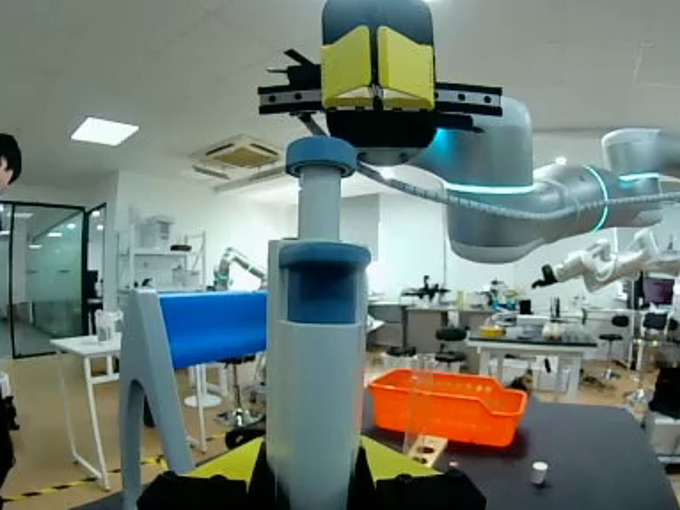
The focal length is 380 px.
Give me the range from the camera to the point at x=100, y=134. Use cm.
312.3
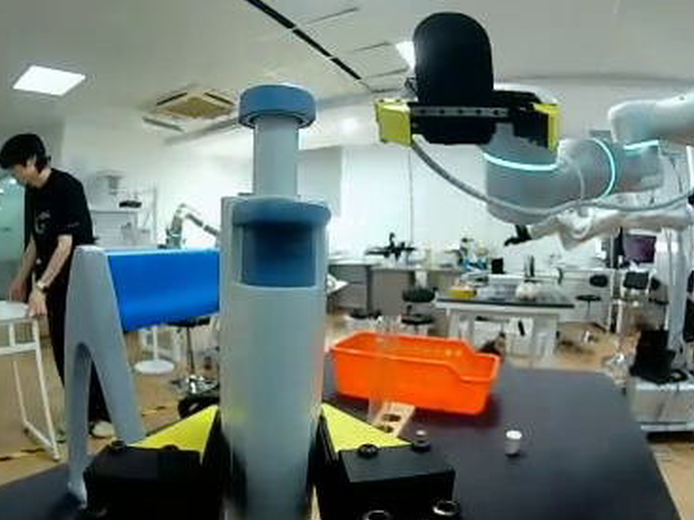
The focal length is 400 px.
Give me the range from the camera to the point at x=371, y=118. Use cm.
459.6
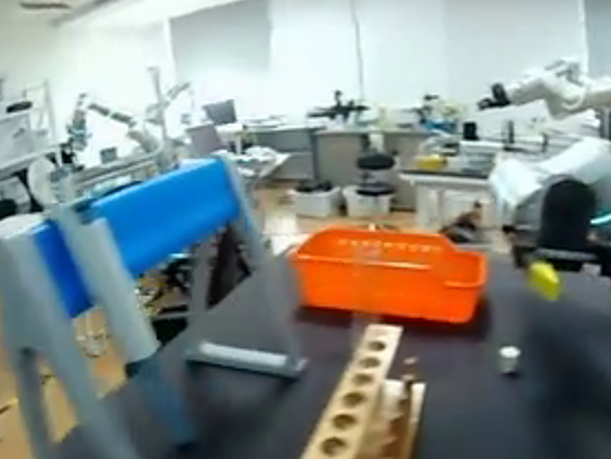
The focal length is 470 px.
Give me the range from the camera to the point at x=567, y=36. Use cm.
428.3
